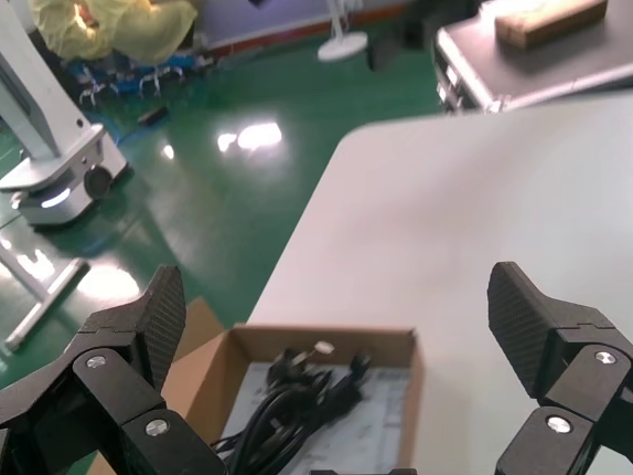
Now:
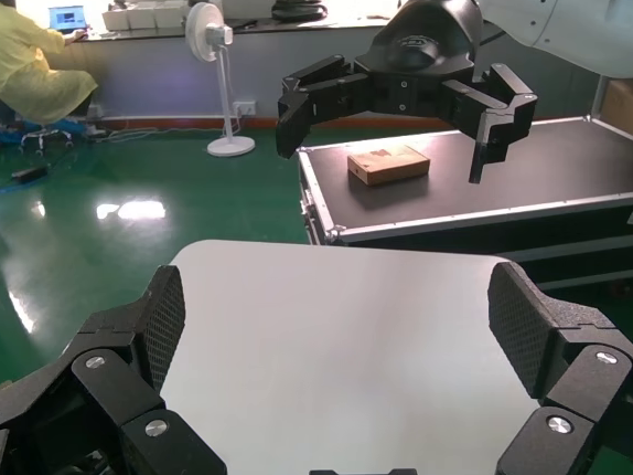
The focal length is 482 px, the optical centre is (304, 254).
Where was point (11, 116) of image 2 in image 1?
[126, 64]
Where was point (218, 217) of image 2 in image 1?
[342, 125]
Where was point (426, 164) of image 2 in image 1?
[602, 4]
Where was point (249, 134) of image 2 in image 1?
[360, 29]
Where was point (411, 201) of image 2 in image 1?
[587, 52]
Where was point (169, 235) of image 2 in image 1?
[295, 152]
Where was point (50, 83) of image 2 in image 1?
[154, 20]
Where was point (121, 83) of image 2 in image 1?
[220, 4]
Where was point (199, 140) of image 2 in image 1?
[307, 49]
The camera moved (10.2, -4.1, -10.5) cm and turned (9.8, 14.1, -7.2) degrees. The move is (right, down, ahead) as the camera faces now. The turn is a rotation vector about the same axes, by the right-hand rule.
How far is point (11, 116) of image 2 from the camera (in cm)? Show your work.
Same point in image 1: (126, 64)
Lens distortion: small
Without the rotation = (126, 64) rotated by (-9.8, -14.1, 7.2) degrees = (14, 108)
Disparity in y = 108 − 116 = -8 px, too small to triangulate
Depth ≈ 385.6 cm
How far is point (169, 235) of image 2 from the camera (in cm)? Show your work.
Same point in image 1: (295, 152)
Lens distortion: small
Without the rotation = (295, 152) rotated by (-9.8, -14.1, 7.2) degrees = (183, 226)
Disparity in x = 183 − 169 = 14 px
Pixels from centre = 183 − 304 = -121 px
Depth = (focal length × move right − pixels from centre × move ahead) / disparity = (482 × 10.2 − (-121) × (-10.5)) / 14 = (4916.4 − 1270.5) / 14 = 3645.9 / 14 = 260.4 cm
